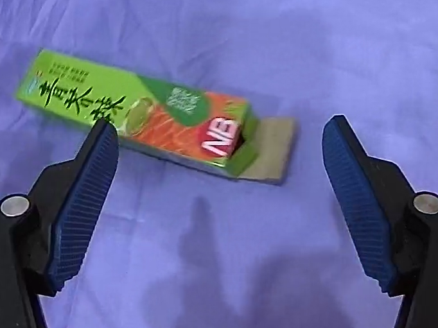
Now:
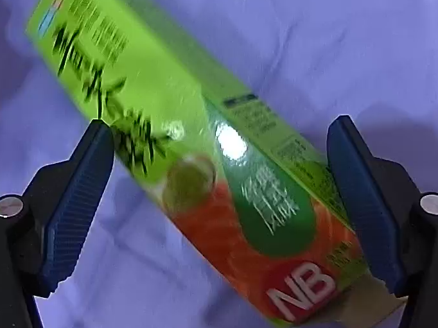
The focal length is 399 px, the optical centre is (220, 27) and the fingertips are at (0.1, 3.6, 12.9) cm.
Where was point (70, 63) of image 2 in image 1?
[54, 96]
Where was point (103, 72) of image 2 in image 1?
[77, 90]
